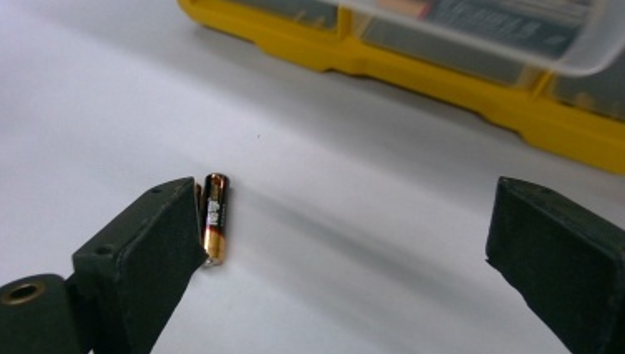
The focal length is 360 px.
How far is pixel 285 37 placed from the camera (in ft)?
0.807

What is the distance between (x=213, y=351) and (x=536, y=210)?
14.2 cm

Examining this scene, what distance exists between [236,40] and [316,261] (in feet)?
0.623

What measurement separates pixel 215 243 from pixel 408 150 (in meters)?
0.121

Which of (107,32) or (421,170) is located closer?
(421,170)

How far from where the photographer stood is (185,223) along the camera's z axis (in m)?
0.088

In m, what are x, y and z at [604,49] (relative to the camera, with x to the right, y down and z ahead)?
(0.065, -0.028, 0.079)

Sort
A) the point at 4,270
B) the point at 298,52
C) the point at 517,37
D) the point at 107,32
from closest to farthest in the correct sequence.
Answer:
the point at 517,37
the point at 4,270
the point at 298,52
the point at 107,32

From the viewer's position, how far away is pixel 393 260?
179 millimetres

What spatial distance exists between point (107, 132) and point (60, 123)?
3.7 centimetres

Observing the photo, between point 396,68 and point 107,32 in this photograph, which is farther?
point 107,32

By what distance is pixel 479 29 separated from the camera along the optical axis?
0.085m

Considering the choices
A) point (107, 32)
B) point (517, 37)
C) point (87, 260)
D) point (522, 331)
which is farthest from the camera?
point (107, 32)

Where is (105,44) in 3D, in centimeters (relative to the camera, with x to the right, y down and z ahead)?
(-16.8, -10.8, 28.9)

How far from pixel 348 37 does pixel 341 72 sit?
27 millimetres

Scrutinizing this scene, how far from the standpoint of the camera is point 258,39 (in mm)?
261

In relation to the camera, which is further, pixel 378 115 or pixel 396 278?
pixel 378 115

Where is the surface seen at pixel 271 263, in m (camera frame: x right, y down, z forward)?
(-0.020, 0.043, 0.182)

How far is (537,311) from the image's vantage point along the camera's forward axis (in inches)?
3.26

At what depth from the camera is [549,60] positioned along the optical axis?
8.3 centimetres

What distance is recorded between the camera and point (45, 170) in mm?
222

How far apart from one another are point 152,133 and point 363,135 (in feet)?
0.445

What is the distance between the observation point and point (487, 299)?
0.167 m
